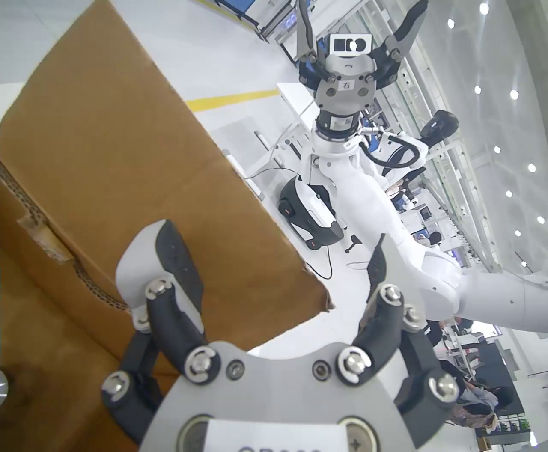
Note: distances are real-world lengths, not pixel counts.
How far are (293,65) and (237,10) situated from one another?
204.3 centimetres

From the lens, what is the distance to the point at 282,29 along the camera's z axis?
446.0 centimetres

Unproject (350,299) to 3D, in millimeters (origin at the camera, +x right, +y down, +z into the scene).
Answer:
(787, 806, 2226)

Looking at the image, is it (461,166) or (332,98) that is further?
(461,166)

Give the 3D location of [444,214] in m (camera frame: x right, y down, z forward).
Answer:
(4.628, -0.313, 5.555)

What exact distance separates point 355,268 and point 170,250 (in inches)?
112.15

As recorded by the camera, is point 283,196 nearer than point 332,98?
No

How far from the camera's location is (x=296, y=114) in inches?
48.07

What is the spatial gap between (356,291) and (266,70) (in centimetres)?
371.4

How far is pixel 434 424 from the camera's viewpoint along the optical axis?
0.052 metres

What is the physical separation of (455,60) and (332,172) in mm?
6807

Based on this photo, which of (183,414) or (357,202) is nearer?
(183,414)

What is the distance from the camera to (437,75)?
464.7cm

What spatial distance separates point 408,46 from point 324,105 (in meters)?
0.107

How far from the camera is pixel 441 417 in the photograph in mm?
54

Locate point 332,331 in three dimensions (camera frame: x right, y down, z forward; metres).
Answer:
(0.467, 0.920, 1.752)

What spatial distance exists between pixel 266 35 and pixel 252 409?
19.362 feet

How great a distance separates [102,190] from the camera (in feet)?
0.388

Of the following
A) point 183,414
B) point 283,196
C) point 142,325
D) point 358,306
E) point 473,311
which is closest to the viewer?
point 183,414

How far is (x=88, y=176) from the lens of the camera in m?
0.116

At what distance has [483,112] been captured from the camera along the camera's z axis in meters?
4.729

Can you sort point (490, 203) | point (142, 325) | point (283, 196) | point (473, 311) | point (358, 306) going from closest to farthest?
point (142, 325)
point (473, 311)
point (283, 196)
point (358, 306)
point (490, 203)

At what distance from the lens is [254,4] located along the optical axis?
3.449 m
